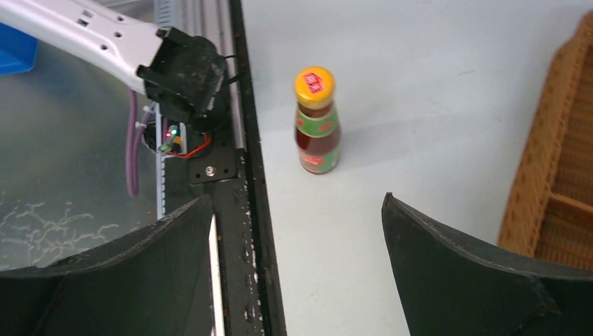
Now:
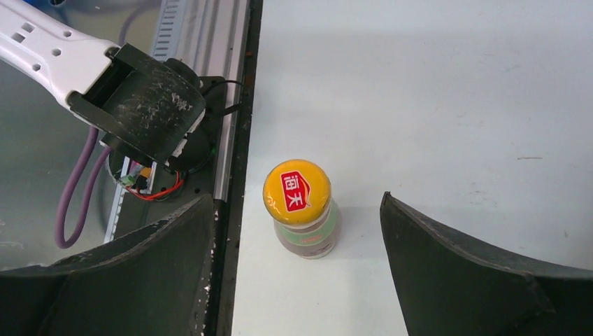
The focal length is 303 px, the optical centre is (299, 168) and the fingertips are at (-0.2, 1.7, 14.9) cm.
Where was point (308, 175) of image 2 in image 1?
[320, 73]
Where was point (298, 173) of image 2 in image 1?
[314, 74]
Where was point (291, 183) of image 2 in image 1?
[312, 79]
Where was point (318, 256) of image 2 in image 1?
[328, 170]
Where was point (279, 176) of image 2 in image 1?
[304, 78]
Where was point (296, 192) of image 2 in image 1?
[315, 83]
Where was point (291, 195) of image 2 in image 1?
[312, 85]
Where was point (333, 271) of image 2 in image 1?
[342, 182]
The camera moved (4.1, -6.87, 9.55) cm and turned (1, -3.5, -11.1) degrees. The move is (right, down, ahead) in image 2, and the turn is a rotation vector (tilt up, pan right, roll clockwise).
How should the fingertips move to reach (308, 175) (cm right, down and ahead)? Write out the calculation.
Same point in image 1: (320, 73)
Lens distortion: small
Without the rotation = (320, 73) rotated by (-1, 3.5, 11.1) degrees = (356, 86)
Shift in y = 86 - 175 = -89 px
Pixels from centre = 86 - 168 = -82 px
Depth = (focal length * move down - pixels from centre * move ahead) / shift = (303 * (-6.87) - (-82) * 9.55) / (-89) = (-2081.61 - (-783.1)) / (-89) = -1298.51 / (-89) = 14.6 cm
Right of the camera = (x - centre x) * depth / focal length = (308 - 299) * 14.6 / 303 = 0.4 cm
Down from the camera = (y - centre y) * depth / focal length = (175 - 168) * 14.6 / 303 = 0.3 cm
From the fingertips = (right, down, depth) - fingertips = (0.4, 0.3, 14.6) - (-0.2, 1.7, 14.9) = (0.6, -1.4, -0.3) cm
Is that point where the fingertips would close? maybe
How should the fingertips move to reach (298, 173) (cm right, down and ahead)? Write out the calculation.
Same point in image 1: (314, 74)
Lens distortion: small
Without the rotation = (314, 74) rotated by (-1, 3.5, 11.1) degrees = (350, 86)
Shift in y = 86 - 173 = -87 px
Pixels from centre = 86 - 168 = -82 px
Depth = (focal length * move down - pixels from centre * move ahead) / shift = (303 * (-6.87) - (-82) * 9.55) / (-87) = (-2081.61 - (-783.1)) / (-87) = -1298.51 / (-87) = 14.9 cm
Right of the camera = (x - centre x) * depth / focal length = (298 - 299) * 14.9 / 303 = 0.0 cm
Down from the camera = (y - centre y) * depth / focal length = (173 - 168) * 14.9 / 303 = 0.2 cm
From the fingertips = (right, down, depth) - fingertips = (0.0, 0.2, 14.9) - (-0.2, 1.7, 14.9) = (0.2, -1.5, 0.0) cm
Is that point where the fingertips would close? maybe
